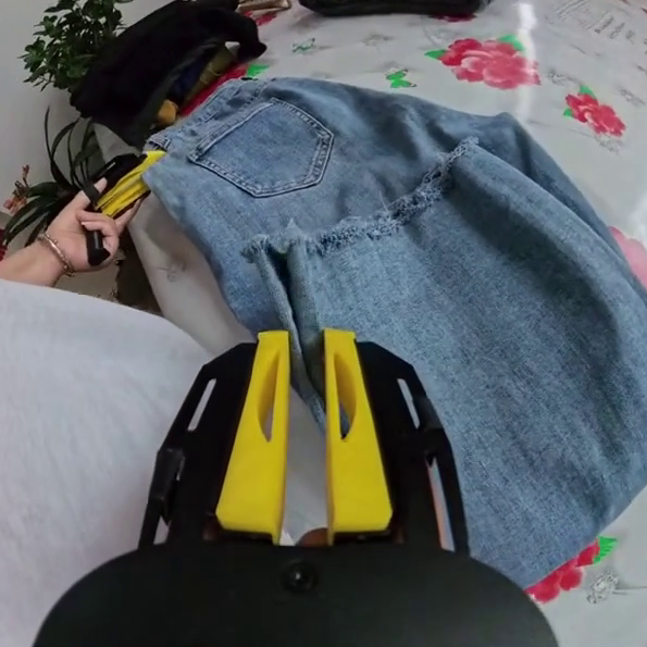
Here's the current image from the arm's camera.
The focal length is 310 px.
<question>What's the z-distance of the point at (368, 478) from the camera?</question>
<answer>6.6 cm</answer>
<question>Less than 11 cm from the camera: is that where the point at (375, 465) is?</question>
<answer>yes</answer>
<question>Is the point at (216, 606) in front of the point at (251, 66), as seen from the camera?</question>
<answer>yes</answer>
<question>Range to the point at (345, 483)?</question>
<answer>6.5 cm</answer>
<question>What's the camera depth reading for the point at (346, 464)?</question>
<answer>6.9 cm</answer>
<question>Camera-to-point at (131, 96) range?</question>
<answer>41.0 cm</answer>
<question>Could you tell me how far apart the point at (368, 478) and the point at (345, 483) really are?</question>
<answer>0.6 cm</answer>
